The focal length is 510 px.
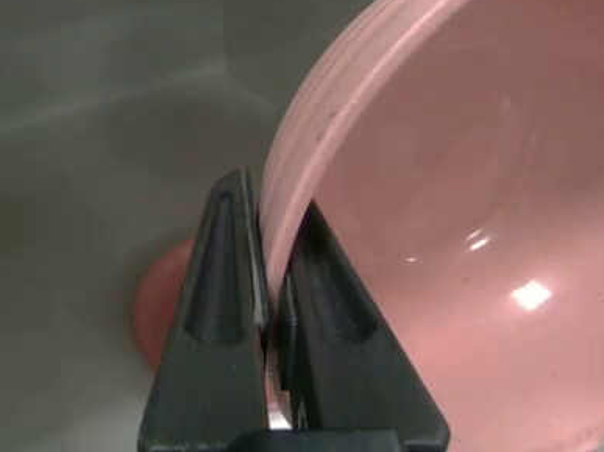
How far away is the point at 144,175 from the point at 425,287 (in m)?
0.382

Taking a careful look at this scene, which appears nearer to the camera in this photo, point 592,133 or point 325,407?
point 325,407

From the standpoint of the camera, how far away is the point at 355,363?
7.8 centimetres

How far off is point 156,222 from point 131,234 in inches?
1.10

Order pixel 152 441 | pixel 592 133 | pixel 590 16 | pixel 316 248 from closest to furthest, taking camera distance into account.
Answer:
pixel 152 441
pixel 316 248
pixel 590 16
pixel 592 133

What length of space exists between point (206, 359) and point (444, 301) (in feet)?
0.370

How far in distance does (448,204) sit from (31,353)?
32.8 centimetres

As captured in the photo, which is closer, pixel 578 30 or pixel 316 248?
pixel 316 248

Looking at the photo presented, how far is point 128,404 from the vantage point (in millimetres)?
344

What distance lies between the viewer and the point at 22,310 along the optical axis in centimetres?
38.2

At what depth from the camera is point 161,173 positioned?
0.496 meters

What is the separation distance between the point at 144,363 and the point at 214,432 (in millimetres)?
325

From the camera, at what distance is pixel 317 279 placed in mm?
91

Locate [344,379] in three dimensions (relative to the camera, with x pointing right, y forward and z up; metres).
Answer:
(0.006, 0.075, -0.022)

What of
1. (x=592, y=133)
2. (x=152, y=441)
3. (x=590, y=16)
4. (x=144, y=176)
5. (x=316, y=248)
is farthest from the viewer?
(x=144, y=176)

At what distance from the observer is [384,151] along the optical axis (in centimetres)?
14.5

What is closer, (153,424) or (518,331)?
(153,424)

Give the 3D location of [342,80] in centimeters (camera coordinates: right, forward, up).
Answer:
(0.6, 8.8, 2.5)

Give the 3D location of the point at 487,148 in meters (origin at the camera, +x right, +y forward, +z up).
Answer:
(0.054, 0.162, 0.023)

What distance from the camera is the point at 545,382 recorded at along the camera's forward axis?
167mm

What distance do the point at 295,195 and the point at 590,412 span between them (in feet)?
0.424

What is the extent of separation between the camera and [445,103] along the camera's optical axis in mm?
146

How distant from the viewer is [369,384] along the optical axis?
0.248 ft
